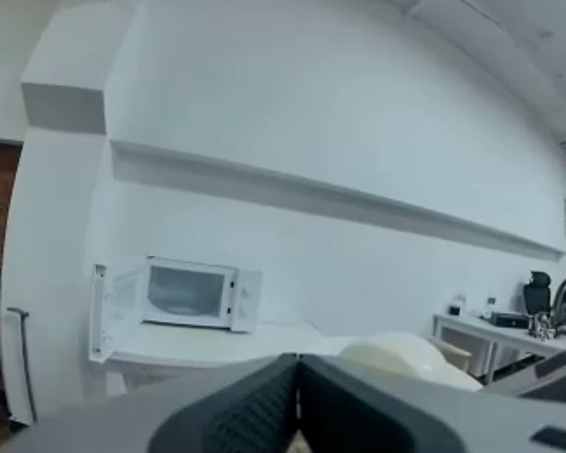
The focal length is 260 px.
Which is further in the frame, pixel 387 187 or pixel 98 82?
pixel 387 187

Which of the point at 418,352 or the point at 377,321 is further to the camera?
the point at 377,321

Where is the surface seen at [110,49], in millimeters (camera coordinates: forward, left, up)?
(857, 712, 715)

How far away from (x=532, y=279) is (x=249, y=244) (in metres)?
2.809

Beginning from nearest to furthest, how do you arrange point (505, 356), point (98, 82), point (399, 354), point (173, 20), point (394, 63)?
1. point (399, 354)
2. point (98, 82)
3. point (173, 20)
4. point (394, 63)
5. point (505, 356)

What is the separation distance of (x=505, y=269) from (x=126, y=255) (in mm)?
3025

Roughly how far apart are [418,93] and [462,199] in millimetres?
817

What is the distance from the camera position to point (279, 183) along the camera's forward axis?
1.392 m

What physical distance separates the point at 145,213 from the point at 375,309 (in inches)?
55.20

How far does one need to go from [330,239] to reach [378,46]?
1.336m

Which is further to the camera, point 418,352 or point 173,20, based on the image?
point 173,20

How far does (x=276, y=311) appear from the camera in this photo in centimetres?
135.1

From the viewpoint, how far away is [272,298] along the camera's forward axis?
53.12 inches

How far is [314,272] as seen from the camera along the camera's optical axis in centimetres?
142.5

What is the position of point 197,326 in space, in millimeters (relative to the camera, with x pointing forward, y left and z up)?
(945, 326, -378)

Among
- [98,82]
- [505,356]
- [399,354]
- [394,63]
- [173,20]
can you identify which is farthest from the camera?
[505,356]

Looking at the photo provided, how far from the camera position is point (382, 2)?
154.2 centimetres

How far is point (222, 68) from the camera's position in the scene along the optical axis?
1173 mm

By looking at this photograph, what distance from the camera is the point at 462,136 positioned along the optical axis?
1683 millimetres

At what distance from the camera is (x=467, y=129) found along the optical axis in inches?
67.58

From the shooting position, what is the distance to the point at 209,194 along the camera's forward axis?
4.209 ft

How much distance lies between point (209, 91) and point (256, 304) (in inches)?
38.61

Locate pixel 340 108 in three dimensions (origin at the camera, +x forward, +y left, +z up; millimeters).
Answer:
(1358, -311, 653)
